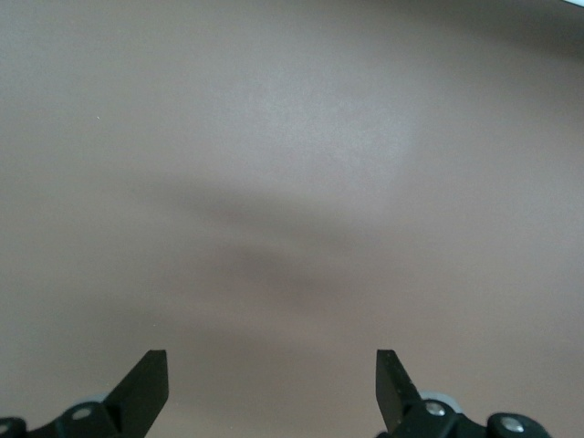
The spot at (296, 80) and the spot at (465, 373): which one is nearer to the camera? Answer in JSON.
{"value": "spot at (296, 80)"}
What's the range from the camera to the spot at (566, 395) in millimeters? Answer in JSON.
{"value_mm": 503}
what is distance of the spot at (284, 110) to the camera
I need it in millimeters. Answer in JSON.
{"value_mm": 437}
